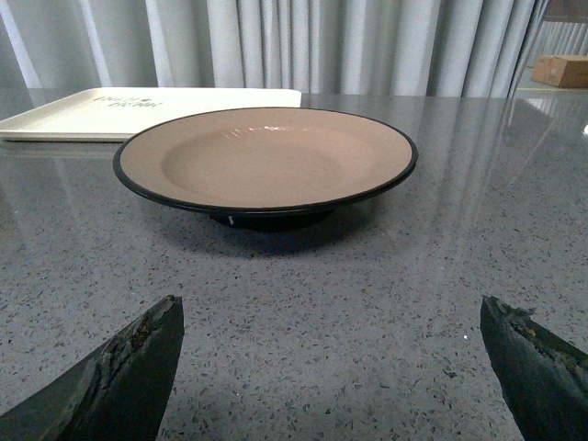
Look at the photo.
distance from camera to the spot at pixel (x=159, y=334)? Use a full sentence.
The distance between the lens and the spot at pixel (x=159, y=334) is 84mm.
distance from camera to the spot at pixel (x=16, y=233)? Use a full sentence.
The distance between the lens and the spot at pixel (x=16, y=233) is 260mm.
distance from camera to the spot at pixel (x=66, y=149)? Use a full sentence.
The distance between the lens and the spot at pixel (x=66, y=149) is 418mm.
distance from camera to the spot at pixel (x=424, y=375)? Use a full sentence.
The distance between the lens and the spot at pixel (x=424, y=375) is 160mm.
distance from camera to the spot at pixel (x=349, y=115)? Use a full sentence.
The distance between the lens and the spot at pixel (x=349, y=115) is 346mm.
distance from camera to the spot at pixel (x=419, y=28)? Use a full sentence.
The distance between the lens and the spot at pixel (x=419, y=28) is 631mm.
